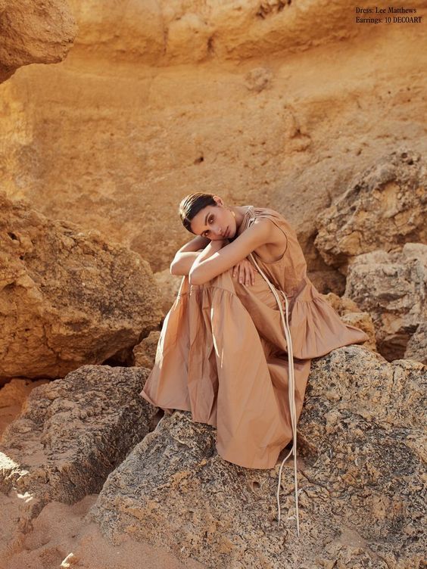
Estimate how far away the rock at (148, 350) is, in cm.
465.6
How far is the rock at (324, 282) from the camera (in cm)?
654.3
